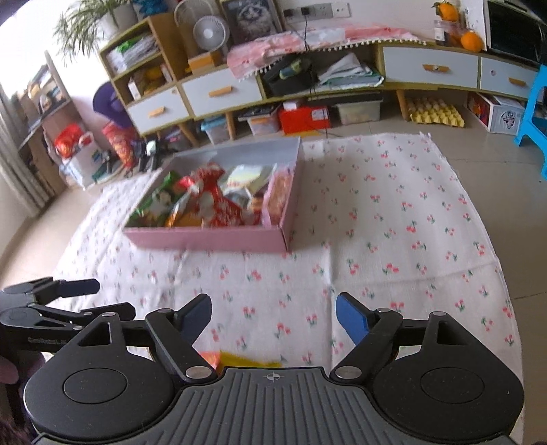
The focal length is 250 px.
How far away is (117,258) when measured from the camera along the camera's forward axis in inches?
14.72

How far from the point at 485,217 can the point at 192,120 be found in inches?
54.80

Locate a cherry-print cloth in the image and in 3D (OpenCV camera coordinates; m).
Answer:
[393,223], at (0.144, -0.016, 0.284)

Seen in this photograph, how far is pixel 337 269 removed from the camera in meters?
0.266

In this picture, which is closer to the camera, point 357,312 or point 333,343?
point 357,312

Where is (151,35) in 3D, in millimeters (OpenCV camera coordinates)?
(-570, -930, 807)

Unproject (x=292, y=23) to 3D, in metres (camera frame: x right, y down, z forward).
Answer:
(0.088, -1.011, 0.903)

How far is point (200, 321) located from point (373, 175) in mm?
325

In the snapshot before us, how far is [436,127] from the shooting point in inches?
36.63

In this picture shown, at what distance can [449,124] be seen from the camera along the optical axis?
90.9cm

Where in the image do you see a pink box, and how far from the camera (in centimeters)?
(209, 240), 30.9 centimeters

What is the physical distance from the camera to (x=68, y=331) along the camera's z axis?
12.6 centimetres

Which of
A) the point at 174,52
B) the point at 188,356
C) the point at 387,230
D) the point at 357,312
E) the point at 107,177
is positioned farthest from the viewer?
the point at 107,177

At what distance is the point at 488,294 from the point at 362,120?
108.1 centimetres

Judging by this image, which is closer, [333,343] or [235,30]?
[333,343]

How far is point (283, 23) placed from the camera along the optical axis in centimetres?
91.6

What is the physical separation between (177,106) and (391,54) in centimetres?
101.8

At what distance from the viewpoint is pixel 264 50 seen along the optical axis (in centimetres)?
86.3

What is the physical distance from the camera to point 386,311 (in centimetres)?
9.2
